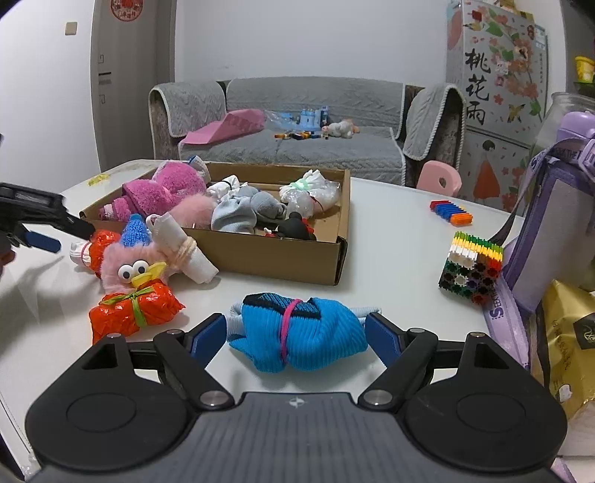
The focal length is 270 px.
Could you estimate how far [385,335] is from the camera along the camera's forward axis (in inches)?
4.44

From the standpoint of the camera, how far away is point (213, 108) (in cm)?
153.2

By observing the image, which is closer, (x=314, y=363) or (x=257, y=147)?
(x=314, y=363)

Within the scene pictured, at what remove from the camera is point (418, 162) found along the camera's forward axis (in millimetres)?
1007

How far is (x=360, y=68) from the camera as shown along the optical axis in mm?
1419

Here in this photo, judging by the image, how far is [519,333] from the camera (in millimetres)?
178

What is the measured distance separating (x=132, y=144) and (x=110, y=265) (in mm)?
1988

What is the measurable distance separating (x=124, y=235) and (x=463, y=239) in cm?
31.1

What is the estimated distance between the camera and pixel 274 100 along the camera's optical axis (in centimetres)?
156.4

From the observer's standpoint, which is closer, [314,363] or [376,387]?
[376,387]

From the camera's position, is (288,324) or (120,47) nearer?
(288,324)

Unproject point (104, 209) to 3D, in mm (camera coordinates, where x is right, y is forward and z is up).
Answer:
(-225, 268, 53)

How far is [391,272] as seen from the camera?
0.273 metres

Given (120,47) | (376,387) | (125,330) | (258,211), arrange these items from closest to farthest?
1. (376,387)
2. (125,330)
3. (258,211)
4. (120,47)

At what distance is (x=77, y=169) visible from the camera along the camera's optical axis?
4.039 feet

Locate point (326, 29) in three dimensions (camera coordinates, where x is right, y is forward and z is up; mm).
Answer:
(196, 1336, 1440)

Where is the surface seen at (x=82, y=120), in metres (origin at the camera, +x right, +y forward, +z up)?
(-1.272, 1.145, 0.803)

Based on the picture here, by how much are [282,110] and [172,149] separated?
70.7 cm

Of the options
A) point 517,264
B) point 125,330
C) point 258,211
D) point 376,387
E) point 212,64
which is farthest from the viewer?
point 212,64

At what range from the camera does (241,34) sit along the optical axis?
4.872 feet

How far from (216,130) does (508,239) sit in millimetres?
1270

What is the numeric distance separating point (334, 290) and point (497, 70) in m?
1.360

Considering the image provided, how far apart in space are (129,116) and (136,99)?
14.7cm
